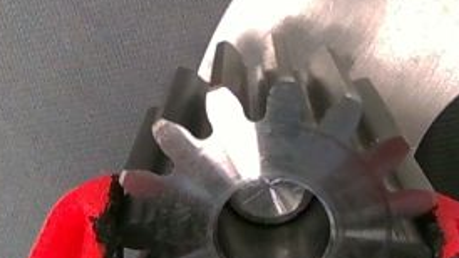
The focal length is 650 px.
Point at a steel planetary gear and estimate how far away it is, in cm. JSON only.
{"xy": [275, 227], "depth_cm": 9.0}
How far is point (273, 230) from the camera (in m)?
0.090
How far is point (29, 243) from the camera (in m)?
0.137
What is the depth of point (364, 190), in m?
0.082
